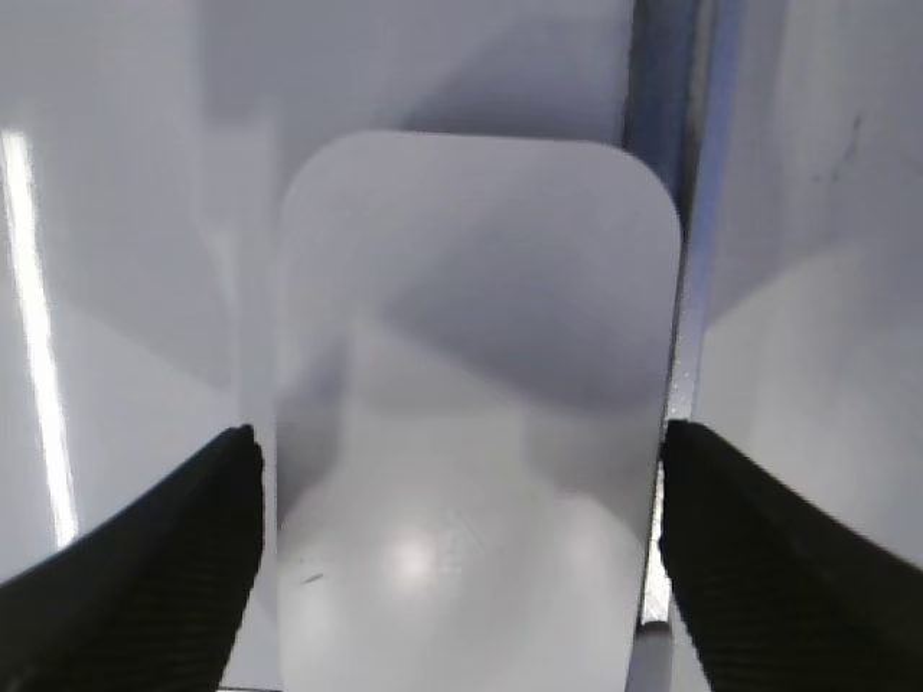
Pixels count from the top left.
**To line the tool tip up with the white eraser @ (476,431), do you move up or down in the image?
a. up b. down**
a.

